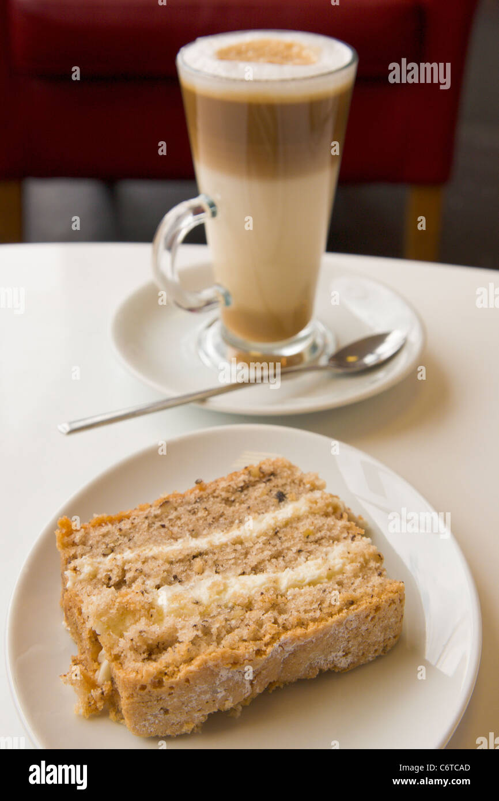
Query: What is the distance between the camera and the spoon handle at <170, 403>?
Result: It's about 51.5 centimeters away.
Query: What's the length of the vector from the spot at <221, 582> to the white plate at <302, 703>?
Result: The distance is about 5.3 centimeters.
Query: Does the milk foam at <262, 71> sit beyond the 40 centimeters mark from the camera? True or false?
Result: true
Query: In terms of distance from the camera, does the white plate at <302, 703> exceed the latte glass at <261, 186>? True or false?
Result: false
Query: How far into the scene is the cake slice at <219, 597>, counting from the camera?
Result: About 42.3 centimeters.
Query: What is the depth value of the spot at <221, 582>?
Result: Roughly 42.5 centimeters.
